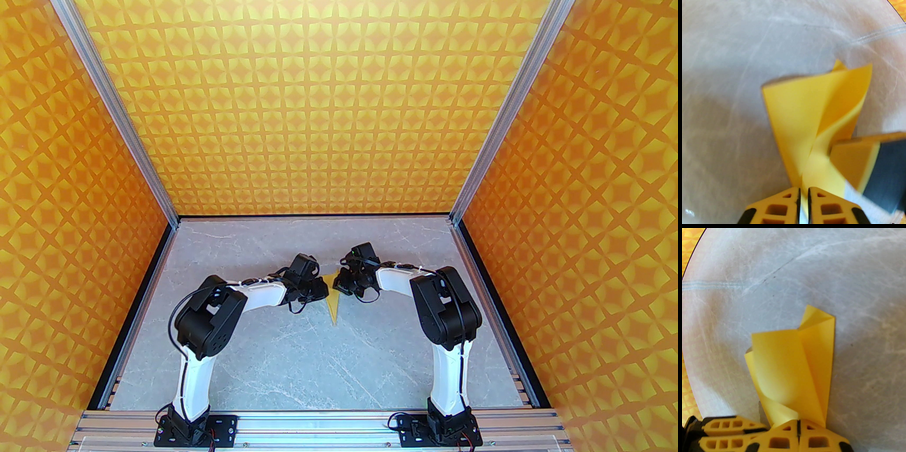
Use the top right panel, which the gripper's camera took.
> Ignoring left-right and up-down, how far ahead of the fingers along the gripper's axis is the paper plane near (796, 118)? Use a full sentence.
Moving straight along its axis, the tool tip reaches the level of the paper plane near (796, 118) after 2.2 centimetres.
